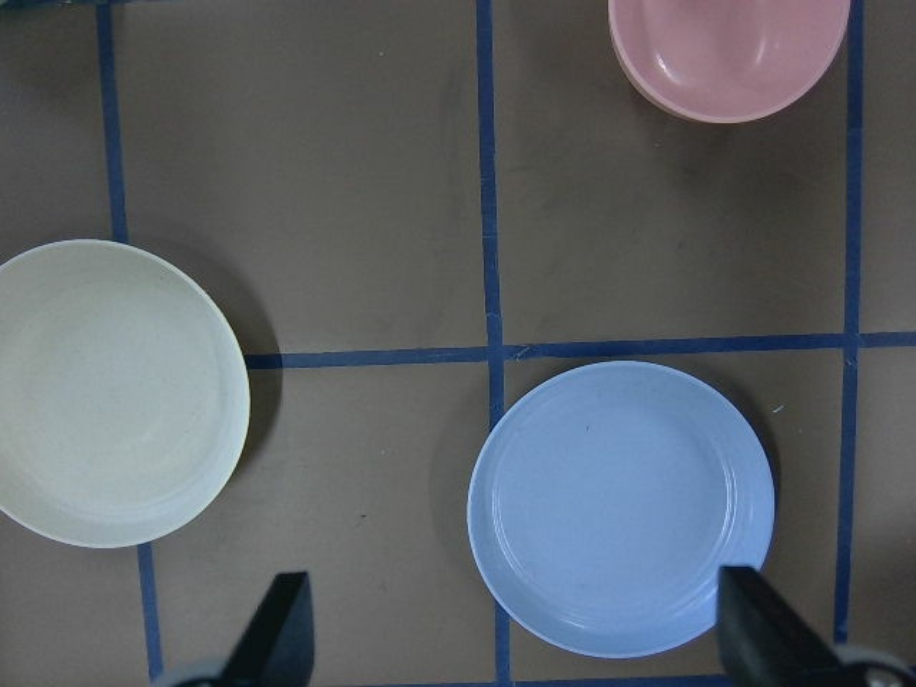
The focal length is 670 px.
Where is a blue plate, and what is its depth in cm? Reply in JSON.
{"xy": [620, 508], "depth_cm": 45.5}
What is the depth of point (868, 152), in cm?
43.6
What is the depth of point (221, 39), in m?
0.430
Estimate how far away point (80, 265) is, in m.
0.426
